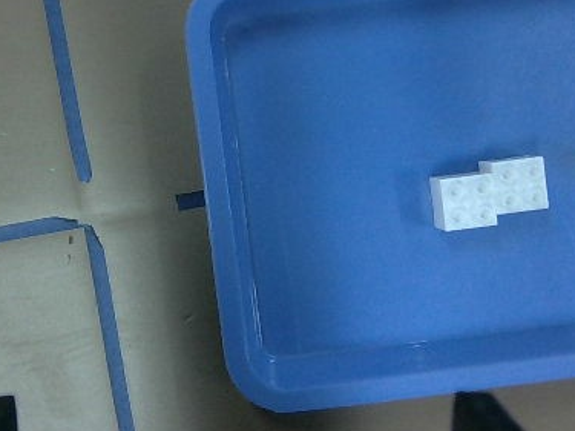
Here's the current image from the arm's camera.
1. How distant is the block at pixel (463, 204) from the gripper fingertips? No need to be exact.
Approximately 12 inches
